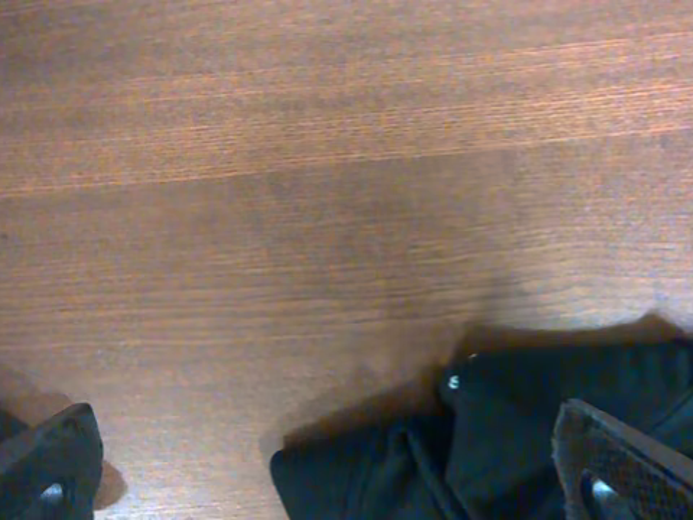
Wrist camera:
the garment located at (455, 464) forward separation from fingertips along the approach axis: 4.1 inches
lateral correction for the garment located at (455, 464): Right
